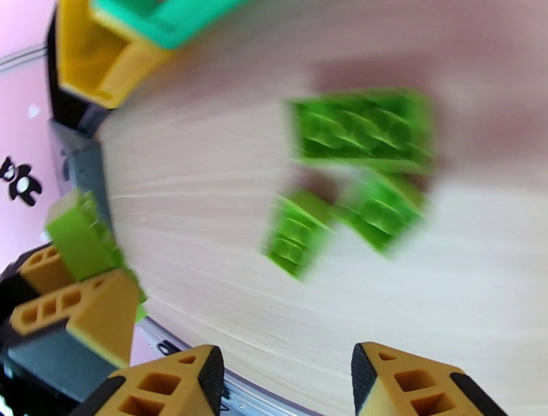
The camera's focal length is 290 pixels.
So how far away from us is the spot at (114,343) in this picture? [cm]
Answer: 9 centimeters.
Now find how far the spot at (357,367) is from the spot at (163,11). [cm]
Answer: 19 centimeters.
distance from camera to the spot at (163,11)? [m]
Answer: 0.12 meters.
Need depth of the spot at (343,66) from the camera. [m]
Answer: 0.13 meters.
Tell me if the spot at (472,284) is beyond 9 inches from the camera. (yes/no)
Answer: No.
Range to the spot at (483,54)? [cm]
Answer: 8 centimeters.
